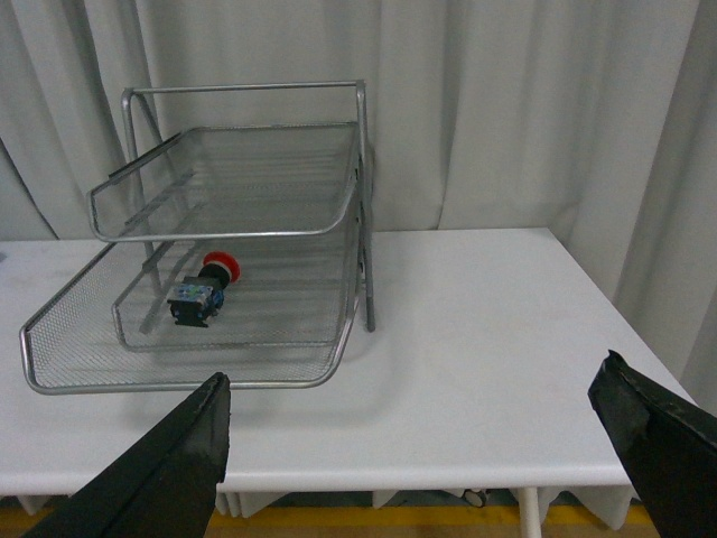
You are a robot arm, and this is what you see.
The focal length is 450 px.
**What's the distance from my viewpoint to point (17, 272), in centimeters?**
67.9

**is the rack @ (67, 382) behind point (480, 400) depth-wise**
no

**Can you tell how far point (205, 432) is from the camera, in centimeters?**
8.5

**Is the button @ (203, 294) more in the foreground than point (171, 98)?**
yes

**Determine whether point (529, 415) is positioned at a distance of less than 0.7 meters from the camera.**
yes

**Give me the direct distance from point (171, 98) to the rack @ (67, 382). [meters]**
0.431

